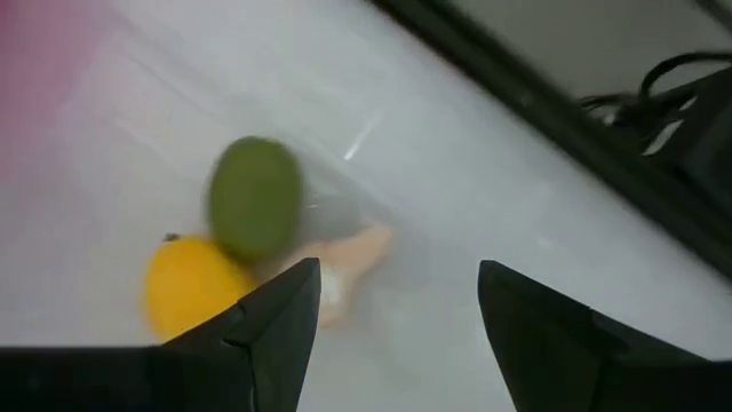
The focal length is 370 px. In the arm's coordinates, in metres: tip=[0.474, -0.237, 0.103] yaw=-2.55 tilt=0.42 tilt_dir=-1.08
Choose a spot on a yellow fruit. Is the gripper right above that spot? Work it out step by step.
Yellow fruit: at (199, 282)
Going straight down, the gripper lands at: (379, 251)
Offset right in the image: about -0.081 m
Offset up in the image: about -0.011 m
Image right, in the arm's axes = (cos(yaw), sin(yaw)) = (cos(-2.55), sin(-2.55)) = (-0.830, -0.558)
Image up, in the arm's axes = (-sin(yaw), cos(yaw)) = (0.558, -0.830)
Move = offset right * image right + offset up * image up = -0.081 * (-0.830, -0.558) + (-0.011) * (0.558, -0.830) = (0.061, 0.054) m
Goal = tip + move = (0.474, -0.237) + (0.061, 0.054) = (0.535, -0.183) m
Length of the move = sqrt(0.061^2 + 0.054^2) = 0.081 m
Lined up (within 0.02 m)? 0.081 >= 0.02, so no
